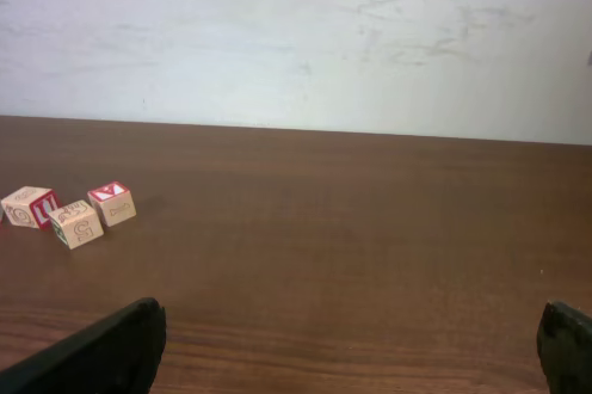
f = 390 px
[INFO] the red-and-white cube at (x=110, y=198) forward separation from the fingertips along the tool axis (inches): 10.5
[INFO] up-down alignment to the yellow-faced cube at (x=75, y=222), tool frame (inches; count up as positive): -4.5
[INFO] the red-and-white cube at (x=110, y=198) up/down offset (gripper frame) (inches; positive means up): -4.2
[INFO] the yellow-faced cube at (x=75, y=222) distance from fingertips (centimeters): 36.4
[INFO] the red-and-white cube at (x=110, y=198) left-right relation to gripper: left
